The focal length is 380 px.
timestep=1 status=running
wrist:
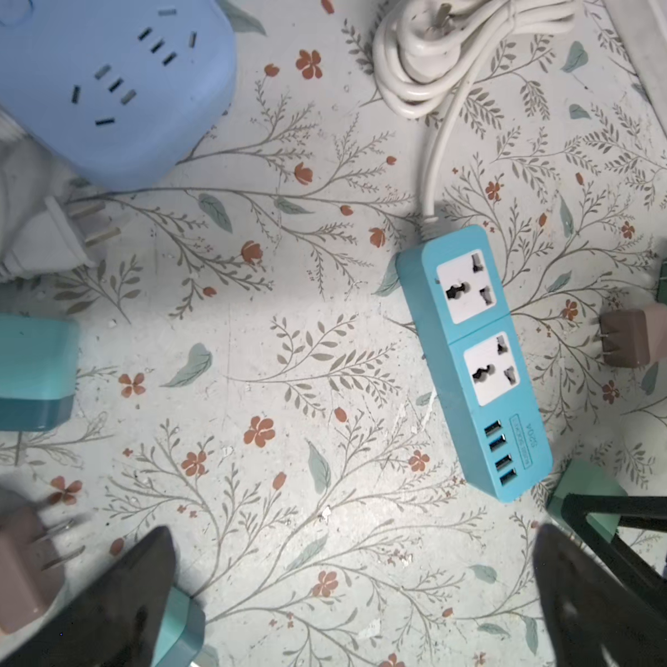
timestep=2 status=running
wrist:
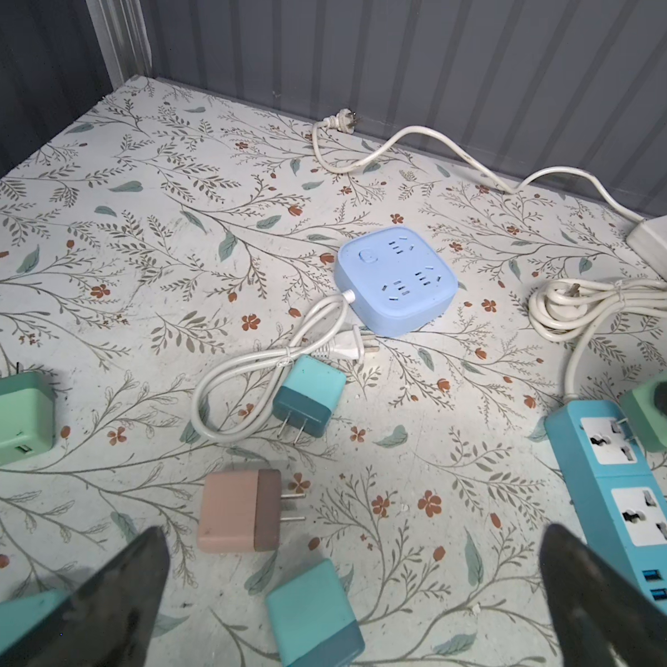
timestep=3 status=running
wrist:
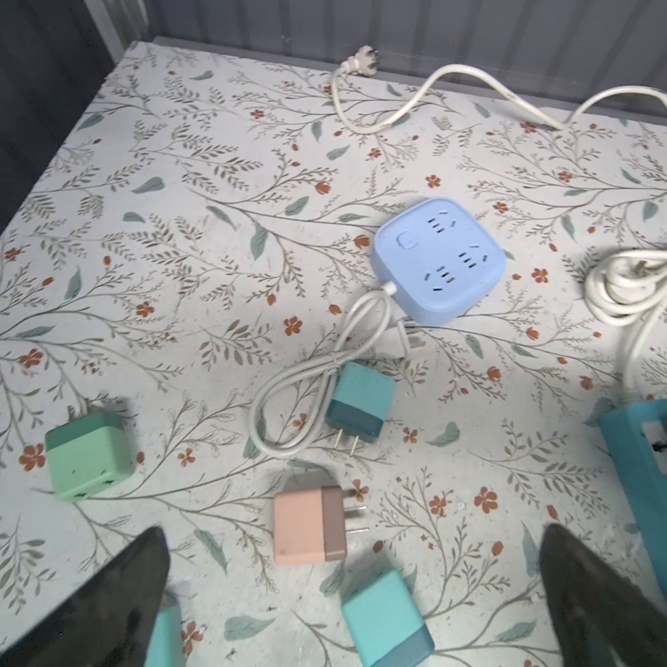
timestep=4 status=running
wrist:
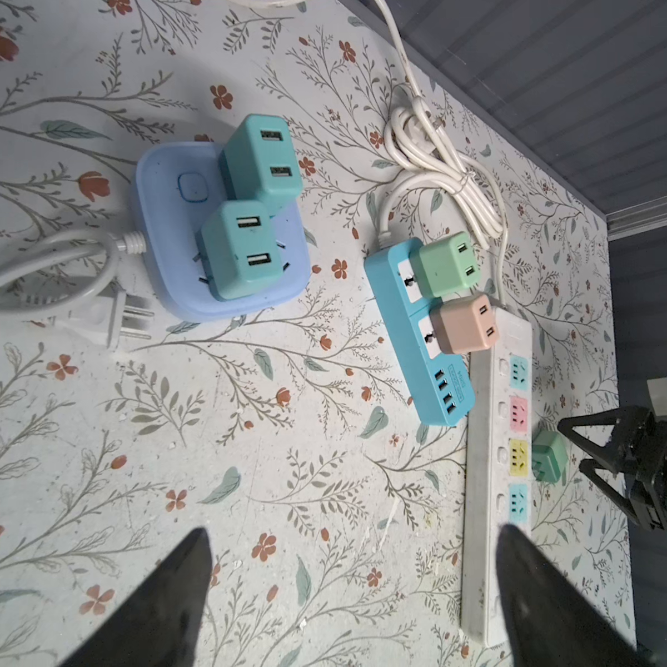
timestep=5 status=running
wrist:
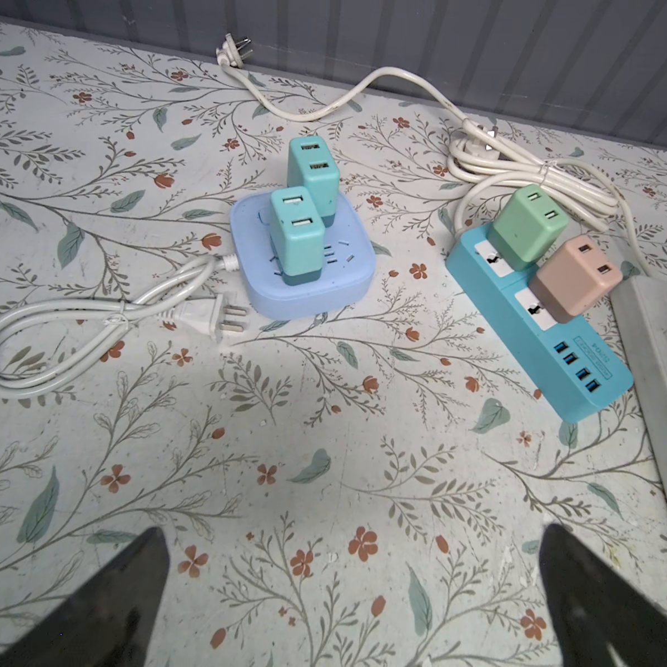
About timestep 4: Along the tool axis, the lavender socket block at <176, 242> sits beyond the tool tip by 0.149 meters.
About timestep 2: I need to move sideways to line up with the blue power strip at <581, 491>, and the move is 0.170 meters to the right.
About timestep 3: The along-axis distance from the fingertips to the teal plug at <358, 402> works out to 0.161 meters.
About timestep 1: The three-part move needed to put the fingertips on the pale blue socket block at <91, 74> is 0.107 meters to the left, 0.108 meters up and 0.126 meters forward.
